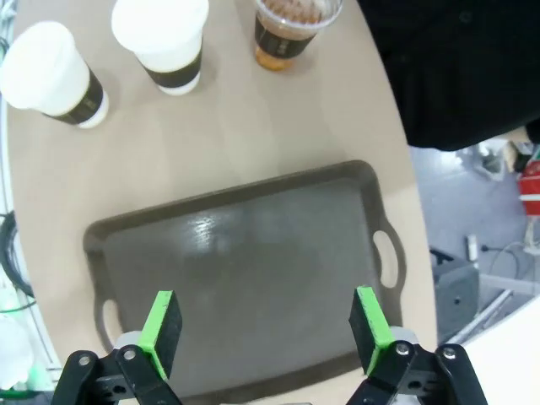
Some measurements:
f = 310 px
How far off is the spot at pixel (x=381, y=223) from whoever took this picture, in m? 0.396
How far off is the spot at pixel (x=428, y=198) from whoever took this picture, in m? 1.499
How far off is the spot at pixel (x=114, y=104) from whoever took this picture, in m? 0.360
